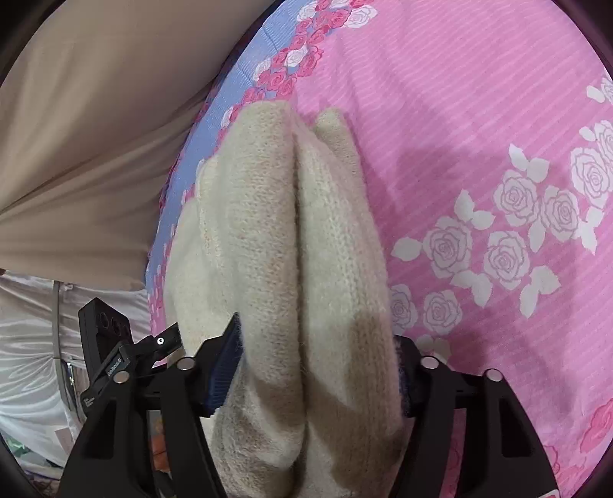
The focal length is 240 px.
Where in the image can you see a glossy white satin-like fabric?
(27,345)

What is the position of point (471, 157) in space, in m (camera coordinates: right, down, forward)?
(0.072, -0.044, 0.079)

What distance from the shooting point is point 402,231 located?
0.104m

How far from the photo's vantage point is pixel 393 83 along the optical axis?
10.4 cm

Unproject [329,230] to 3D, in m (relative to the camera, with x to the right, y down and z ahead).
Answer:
(0.008, -0.010, 0.084)

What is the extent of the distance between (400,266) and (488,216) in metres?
0.048

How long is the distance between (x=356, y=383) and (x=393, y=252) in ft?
0.208

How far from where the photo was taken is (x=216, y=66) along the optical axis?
1.094ft

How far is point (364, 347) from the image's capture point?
0.072 meters

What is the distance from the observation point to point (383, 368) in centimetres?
6.9

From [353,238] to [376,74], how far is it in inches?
4.69

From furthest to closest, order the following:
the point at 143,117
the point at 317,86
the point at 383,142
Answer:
1. the point at 143,117
2. the point at 317,86
3. the point at 383,142

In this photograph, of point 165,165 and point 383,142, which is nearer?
point 383,142

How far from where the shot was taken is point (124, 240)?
645mm

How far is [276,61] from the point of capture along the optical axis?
0.198 m

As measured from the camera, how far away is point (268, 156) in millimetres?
87

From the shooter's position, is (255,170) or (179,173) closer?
(255,170)

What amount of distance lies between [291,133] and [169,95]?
0.467 metres
